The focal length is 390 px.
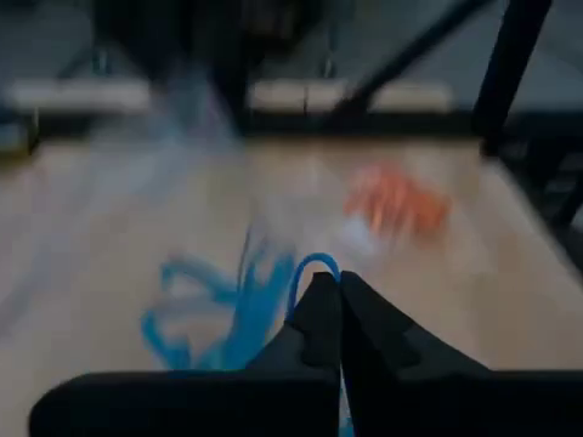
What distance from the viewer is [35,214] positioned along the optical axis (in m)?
0.431

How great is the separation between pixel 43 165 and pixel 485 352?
53.5 cm

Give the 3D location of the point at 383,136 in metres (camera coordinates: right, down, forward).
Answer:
(0.129, -0.115, 0.547)

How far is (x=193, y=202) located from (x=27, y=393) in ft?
0.758

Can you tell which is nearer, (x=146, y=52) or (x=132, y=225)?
(x=146, y=52)

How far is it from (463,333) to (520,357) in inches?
1.74

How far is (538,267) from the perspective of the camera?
0.365 metres

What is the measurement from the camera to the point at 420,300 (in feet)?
1.110

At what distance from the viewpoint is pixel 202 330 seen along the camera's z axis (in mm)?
318

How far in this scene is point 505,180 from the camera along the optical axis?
47.2 cm

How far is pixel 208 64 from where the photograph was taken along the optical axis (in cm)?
20.6

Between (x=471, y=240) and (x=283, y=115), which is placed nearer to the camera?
(x=471, y=240)

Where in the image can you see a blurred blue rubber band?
[306, 270]

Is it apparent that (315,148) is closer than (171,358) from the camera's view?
No

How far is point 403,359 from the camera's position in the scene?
0.199 feet

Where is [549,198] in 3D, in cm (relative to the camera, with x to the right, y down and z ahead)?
(40.2, -3.1, 59.2)

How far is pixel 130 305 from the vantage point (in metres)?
0.338

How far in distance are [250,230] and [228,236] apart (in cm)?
2.3
